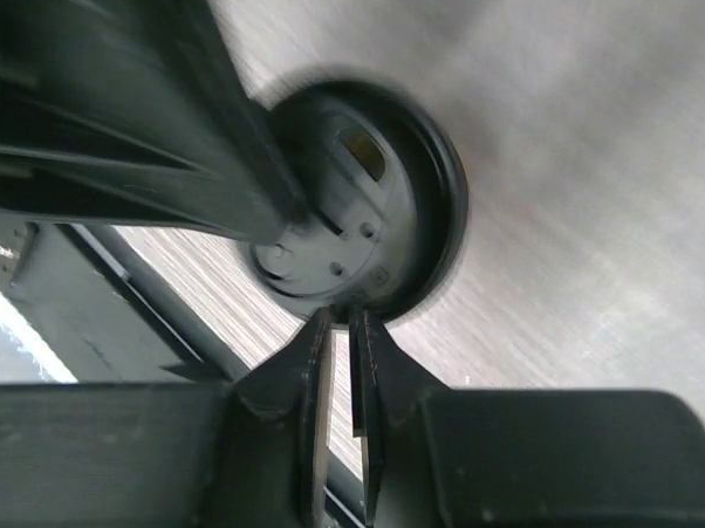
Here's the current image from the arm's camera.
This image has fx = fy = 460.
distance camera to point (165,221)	5.0 inches
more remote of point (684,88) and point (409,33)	Point (409,33)
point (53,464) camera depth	1.2 inches
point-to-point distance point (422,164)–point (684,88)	5.0 inches
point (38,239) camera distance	14.3 inches
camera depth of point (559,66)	7.8 inches
